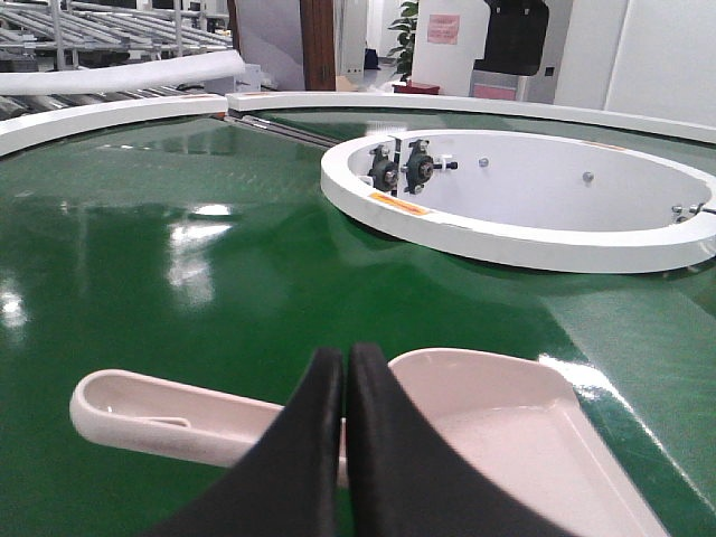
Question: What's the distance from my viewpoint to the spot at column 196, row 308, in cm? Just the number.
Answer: 47.4

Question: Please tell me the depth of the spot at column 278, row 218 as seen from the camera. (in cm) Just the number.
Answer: 68.5

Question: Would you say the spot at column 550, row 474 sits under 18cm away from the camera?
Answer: No

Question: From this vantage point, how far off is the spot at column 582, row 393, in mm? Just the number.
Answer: 395

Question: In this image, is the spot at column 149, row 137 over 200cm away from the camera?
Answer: No

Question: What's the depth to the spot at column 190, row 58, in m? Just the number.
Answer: 1.763

